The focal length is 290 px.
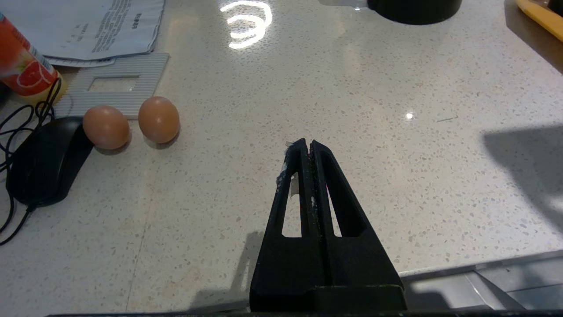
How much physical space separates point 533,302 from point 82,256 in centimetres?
39.3

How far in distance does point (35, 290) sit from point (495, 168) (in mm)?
451

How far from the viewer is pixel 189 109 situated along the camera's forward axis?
0.362 meters

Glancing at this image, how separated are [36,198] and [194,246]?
181mm

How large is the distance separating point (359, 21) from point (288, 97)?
0.182 m

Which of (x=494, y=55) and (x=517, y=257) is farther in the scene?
(x=494, y=55)

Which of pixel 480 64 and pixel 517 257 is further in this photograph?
pixel 480 64

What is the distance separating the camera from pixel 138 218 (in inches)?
11.27

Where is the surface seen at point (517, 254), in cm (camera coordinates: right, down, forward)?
(19.9, 7.8, 23.7)

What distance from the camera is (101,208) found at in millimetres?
297

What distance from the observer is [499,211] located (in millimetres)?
257

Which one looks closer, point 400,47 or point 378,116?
point 378,116

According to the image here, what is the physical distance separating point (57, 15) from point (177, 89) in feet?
1.080

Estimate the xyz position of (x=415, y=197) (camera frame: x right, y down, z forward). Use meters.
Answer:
(0.128, 0.034, 0.271)

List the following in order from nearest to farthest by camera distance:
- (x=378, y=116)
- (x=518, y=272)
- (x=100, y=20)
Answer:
(x=518, y=272) < (x=378, y=116) < (x=100, y=20)

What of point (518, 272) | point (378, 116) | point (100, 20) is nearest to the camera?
point (518, 272)

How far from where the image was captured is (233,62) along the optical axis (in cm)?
40.1

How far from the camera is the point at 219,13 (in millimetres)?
467

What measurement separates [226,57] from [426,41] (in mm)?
281

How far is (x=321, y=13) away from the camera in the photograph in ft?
1.461

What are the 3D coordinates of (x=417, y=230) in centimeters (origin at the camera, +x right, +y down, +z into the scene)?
(12.2, 6.2, 25.4)

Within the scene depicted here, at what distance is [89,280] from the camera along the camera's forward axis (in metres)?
0.256

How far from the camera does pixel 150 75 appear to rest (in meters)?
0.405
